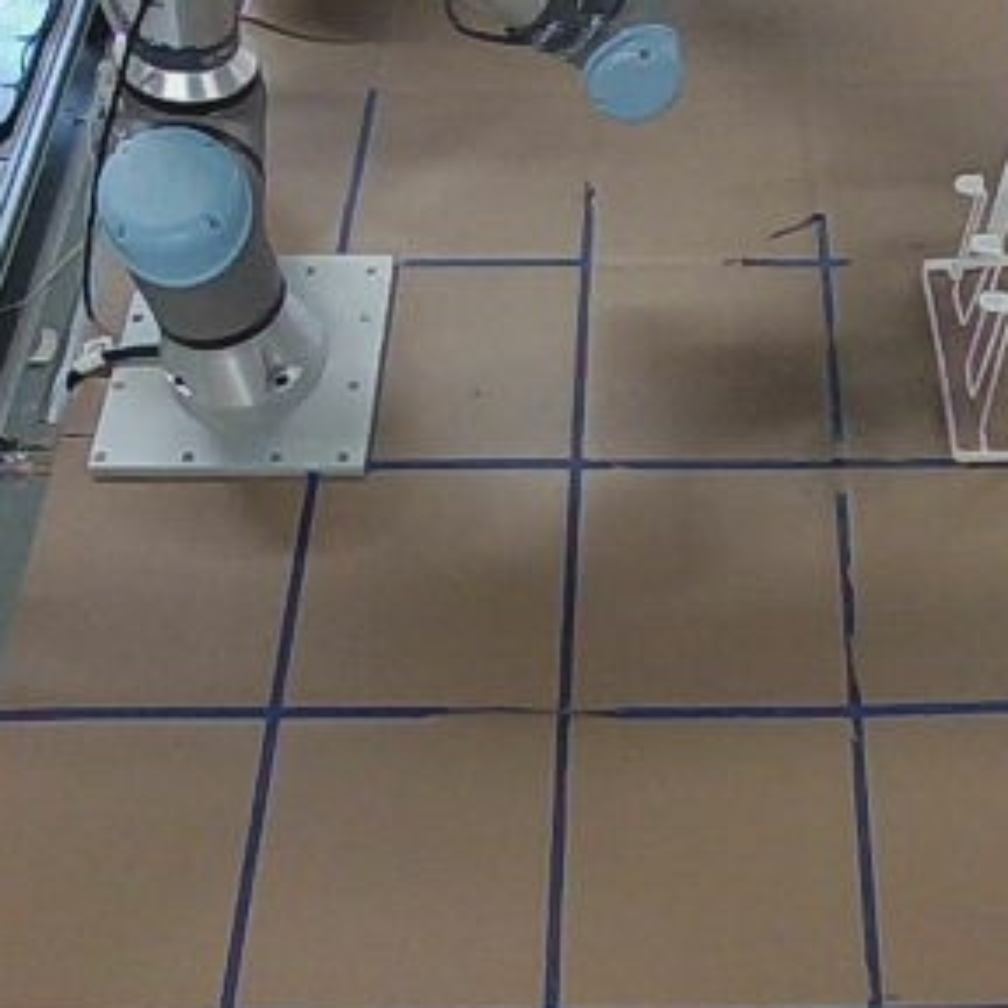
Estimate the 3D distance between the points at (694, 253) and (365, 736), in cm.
57.6
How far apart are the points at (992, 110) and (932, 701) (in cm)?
69.4
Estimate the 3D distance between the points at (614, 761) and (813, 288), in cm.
52.0
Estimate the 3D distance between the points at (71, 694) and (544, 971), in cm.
45.9
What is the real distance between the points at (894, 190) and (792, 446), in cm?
33.7
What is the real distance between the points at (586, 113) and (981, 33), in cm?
45.9
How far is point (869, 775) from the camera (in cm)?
103.2
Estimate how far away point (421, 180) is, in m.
1.350
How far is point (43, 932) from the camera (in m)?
0.977
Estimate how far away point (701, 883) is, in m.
0.993
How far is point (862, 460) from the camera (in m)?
1.180
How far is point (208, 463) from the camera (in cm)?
117.8
